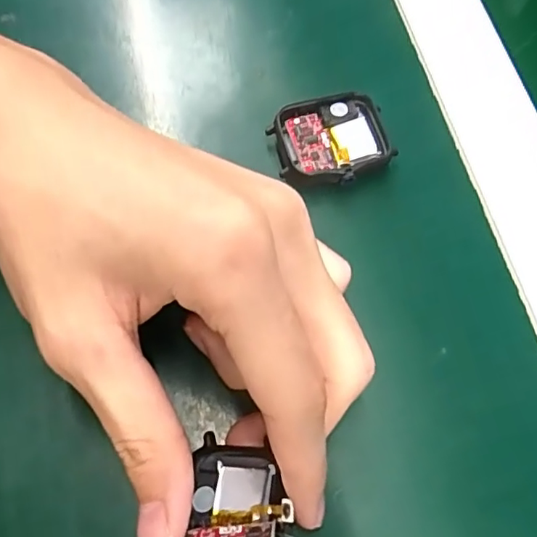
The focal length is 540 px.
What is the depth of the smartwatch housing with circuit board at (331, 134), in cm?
22.3
